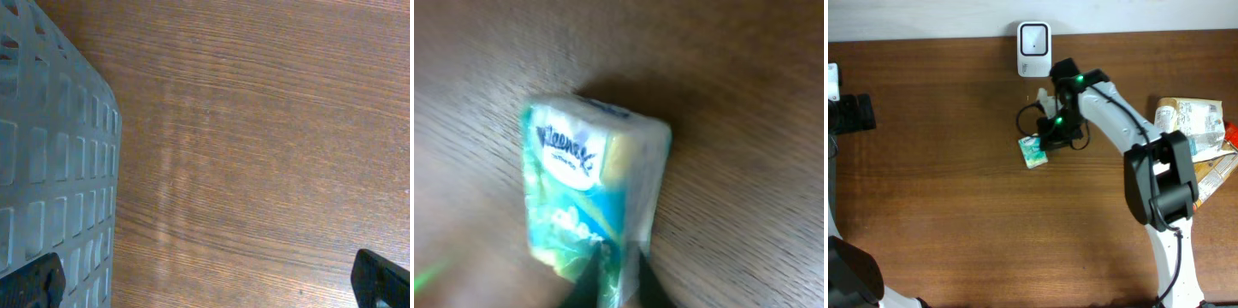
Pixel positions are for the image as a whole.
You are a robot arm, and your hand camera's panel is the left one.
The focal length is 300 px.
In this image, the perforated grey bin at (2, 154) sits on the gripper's left.
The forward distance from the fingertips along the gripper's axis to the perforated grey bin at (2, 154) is 3 cm.
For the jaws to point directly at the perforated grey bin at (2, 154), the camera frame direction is up.
